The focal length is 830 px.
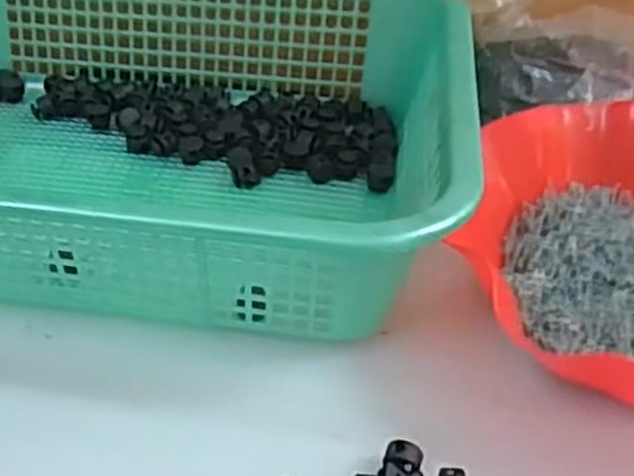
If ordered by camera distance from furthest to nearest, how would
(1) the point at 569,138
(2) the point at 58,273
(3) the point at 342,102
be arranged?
1. (3) the point at 342,102
2. (1) the point at 569,138
3. (2) the point at 58,273

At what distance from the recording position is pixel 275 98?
61.1 centimetres

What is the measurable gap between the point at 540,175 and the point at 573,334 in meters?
0.113

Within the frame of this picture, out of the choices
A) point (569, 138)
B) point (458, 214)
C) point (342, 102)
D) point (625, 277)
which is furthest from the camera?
point (342, 102)

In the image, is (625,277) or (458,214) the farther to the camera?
(625,277)

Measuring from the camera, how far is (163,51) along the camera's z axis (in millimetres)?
627

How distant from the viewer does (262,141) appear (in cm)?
55.8

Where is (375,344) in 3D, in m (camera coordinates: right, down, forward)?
(0.030, 0.058, 0.452)

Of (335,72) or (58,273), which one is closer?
(58,273)

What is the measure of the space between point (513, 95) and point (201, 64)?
9.04 inches

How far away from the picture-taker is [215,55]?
0.623m

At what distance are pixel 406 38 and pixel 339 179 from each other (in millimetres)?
111

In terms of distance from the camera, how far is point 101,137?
1.885 ft

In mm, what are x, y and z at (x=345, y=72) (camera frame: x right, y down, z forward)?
(19, -119, 615)

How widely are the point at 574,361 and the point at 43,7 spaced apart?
0.461m

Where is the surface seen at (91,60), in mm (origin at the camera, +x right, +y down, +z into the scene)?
(-175, -138, 638)

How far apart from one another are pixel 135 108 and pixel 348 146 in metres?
0.154

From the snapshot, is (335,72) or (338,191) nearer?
(338,191)

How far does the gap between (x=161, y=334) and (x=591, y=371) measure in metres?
0.219

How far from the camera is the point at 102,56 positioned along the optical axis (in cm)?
63.5

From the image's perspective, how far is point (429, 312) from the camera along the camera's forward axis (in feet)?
1.551

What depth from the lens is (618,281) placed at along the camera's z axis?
1.534 ft

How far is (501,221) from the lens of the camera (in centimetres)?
50.0
